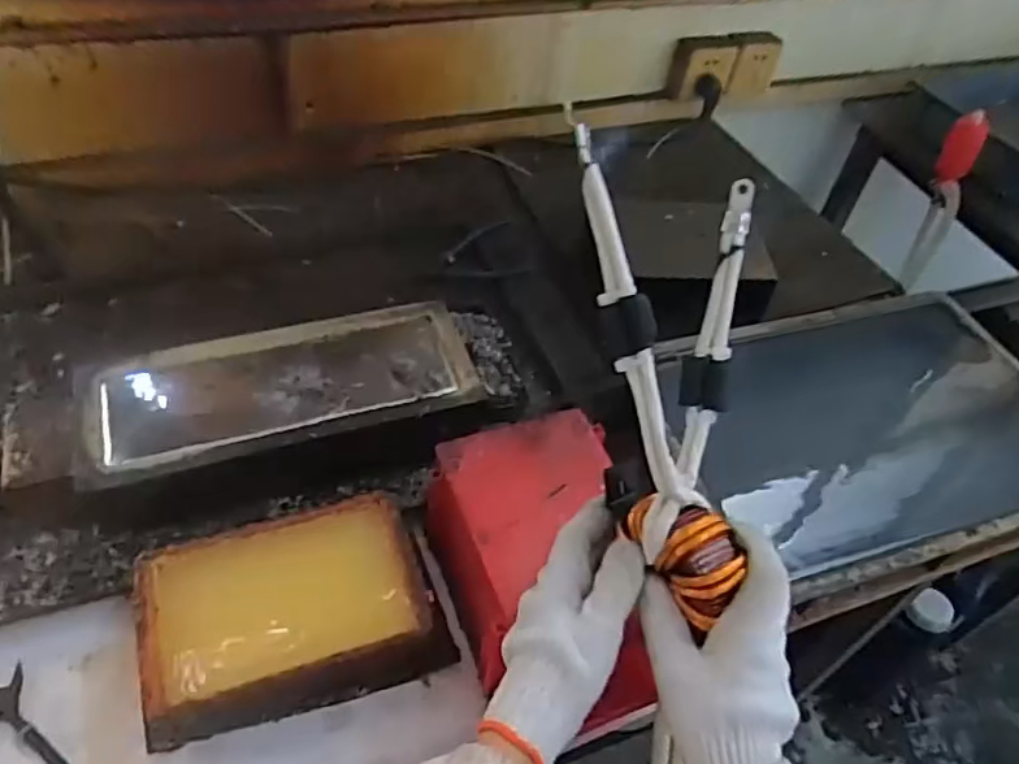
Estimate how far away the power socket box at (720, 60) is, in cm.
119.1
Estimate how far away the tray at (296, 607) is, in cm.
58.2
